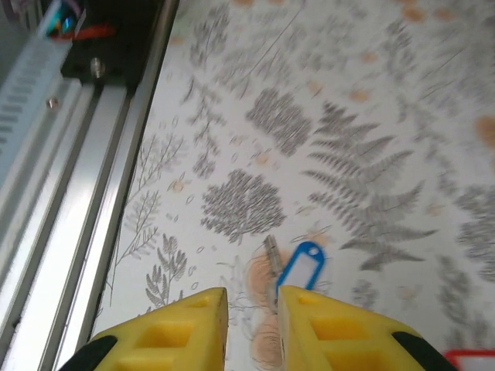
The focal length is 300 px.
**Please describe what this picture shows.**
The picture shows two yellow gripper fingers over a pale surface printed with grey ferns and other plants, with a small object bearing a blue looped tag near the fingertips and metal rails along the left side.

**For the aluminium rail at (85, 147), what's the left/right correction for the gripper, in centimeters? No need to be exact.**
14 cm to the left or so.

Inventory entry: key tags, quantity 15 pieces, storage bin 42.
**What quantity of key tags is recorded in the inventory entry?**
15 pieces

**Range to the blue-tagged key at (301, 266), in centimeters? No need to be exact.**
Roughly 21 cm from the viewpoint.

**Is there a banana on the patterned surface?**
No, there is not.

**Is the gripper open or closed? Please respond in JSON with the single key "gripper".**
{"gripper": "open"}

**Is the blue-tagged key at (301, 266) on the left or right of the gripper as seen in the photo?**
Confirmed: right.

